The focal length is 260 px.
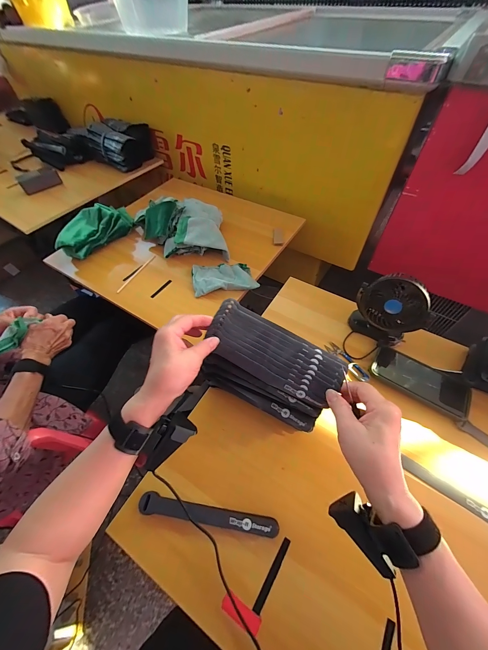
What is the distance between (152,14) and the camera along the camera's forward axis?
0.85 m

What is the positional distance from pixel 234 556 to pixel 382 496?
23.1cm

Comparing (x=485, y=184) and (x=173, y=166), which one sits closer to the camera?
(x=485, y=184)

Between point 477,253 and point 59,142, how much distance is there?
1585 millimetres

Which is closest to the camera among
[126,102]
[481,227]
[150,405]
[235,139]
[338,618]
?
[150,405]

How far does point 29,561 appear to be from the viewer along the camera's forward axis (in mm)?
258

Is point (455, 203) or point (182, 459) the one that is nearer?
point (182, 459)

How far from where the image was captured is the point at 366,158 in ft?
2.40

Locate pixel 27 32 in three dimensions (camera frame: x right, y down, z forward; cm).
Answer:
(-95.0, -128.0, 113.2)

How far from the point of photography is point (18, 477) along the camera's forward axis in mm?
575

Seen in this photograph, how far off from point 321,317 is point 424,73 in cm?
55.4

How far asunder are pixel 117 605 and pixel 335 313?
98.9 cm

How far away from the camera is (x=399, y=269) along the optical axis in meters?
0.90

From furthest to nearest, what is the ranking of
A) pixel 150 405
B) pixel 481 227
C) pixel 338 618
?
pixel 481 227 > pixel 338 618 > pixel 150 405

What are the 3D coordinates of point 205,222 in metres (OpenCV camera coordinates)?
(-0.109, -0.293, 0.735)

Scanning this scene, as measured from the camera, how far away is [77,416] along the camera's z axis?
0.65 metres

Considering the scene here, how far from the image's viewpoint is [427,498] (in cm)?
38.7

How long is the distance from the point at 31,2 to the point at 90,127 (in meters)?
0.54

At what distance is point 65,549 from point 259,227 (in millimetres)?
828

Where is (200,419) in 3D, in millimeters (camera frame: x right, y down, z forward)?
(-74, 163, 445)

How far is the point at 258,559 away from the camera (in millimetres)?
348

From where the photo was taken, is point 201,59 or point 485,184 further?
point 201,59

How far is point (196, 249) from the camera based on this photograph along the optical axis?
756 millimetres
